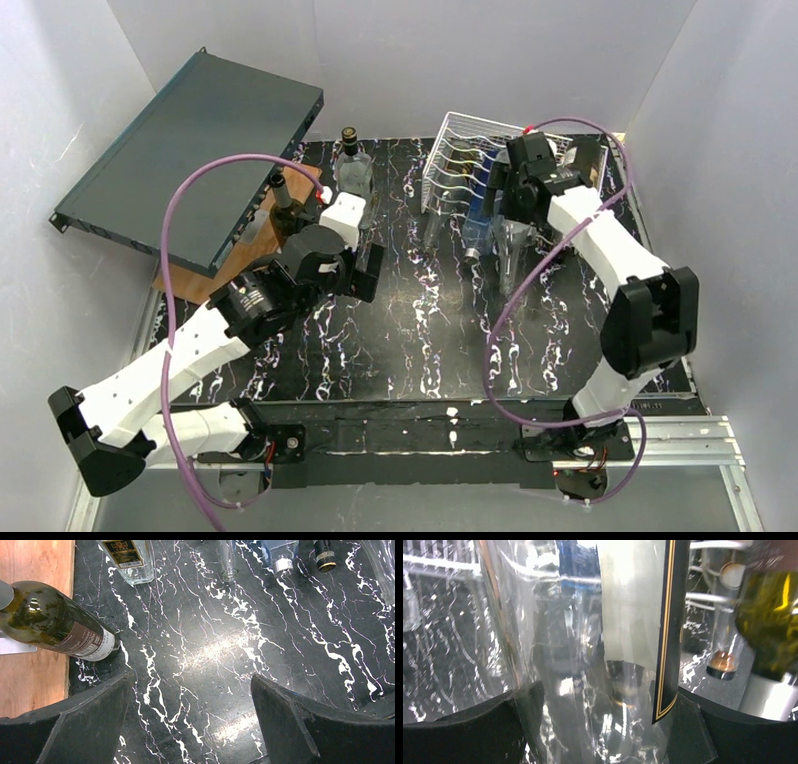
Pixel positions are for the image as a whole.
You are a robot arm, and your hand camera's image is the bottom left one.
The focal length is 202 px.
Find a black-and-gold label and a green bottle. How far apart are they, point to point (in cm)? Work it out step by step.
Black-and-gold label: pixel (122, 551), depth ≈ 32.4 cm
Green bottle: pixel (46, 619), depth ≈ 21.9 cm
Gap in the image plane ≈ 13.5 cm
Depth gap = 32.4 - 21.9 = 10.5 cm
Straight-line distance = sqrt(gap in the image plane^2 + depth gap^2) = sqrt(13.5^2 + 10.5^2) = 17.1 cm
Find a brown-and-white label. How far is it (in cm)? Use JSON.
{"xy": [88, 640], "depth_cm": 29.0}
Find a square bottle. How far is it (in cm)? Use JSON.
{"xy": [137, 565], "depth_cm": 36.6}
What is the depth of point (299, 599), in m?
0.412
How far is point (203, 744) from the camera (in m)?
0.371
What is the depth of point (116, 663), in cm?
40.2
